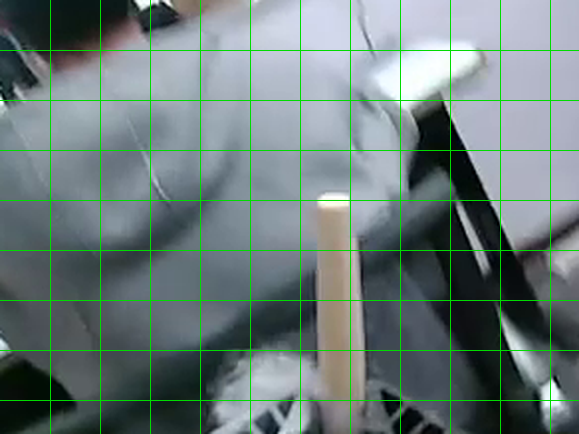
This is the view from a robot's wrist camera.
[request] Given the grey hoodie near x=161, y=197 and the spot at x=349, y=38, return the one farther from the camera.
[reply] the spot at x=349, y=38
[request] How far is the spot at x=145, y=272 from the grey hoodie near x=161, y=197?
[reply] 0.06 m
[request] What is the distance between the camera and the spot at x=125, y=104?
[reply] 0.74 m
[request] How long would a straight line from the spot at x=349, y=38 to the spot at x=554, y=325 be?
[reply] 0.77 m
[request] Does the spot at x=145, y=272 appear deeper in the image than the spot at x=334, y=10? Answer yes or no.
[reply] no
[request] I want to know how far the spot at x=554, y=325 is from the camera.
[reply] 1.78 m
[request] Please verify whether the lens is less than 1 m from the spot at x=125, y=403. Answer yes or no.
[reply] yes
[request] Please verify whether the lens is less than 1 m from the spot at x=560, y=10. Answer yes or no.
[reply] no
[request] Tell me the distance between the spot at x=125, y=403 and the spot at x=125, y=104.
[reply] 0.24 m
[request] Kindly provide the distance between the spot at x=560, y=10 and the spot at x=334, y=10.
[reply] 0.54 m
